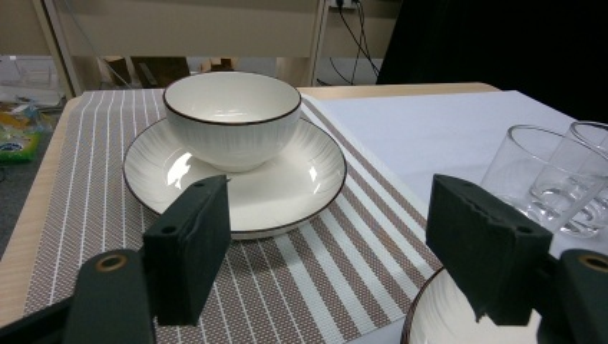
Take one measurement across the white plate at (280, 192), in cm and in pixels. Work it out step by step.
Physical span ≈ 16.7 cm
Opposite edges: (125, 179), (344, 179)
Span in pixels = 344 − 125 = 219 px
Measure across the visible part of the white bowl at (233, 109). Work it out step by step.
Physical span ≈ 9.9 cm
Opposite edges: (169, 121), (297, 121)
Span in pixels = 297 − 169 = 128 px
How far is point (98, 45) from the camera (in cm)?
136.3
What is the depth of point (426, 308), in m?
0.169
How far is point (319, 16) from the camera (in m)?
1.633
